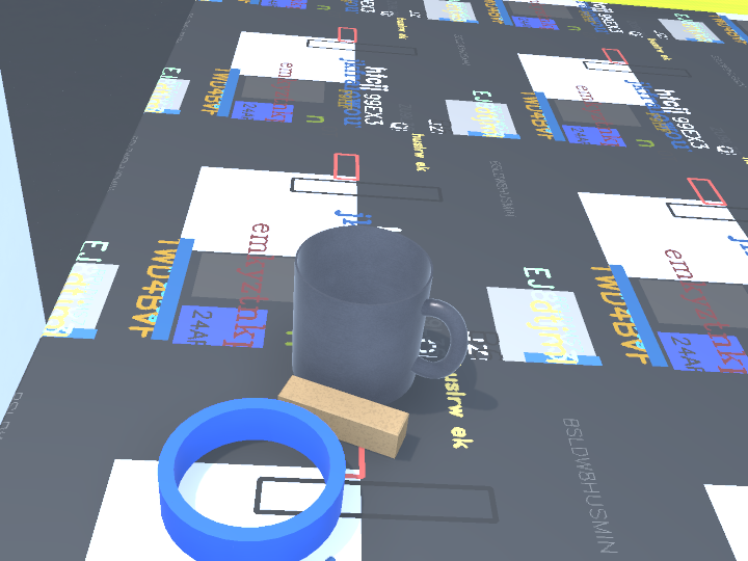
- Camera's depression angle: 36 deg
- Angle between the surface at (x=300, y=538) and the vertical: 0 deg
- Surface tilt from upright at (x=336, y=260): 1 deg
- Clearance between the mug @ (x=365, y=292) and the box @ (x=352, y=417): 0.2 inches
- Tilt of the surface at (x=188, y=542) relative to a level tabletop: 90 deg
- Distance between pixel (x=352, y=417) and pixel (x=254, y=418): 2.1 inches
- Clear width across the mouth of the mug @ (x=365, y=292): 2.9 inches
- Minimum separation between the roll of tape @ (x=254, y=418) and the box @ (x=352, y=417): 0.3 inches
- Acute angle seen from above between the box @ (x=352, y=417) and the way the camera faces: 73 deg
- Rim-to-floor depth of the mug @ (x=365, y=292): 2.9 inches
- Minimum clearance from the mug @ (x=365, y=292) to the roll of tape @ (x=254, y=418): 1.2 inches
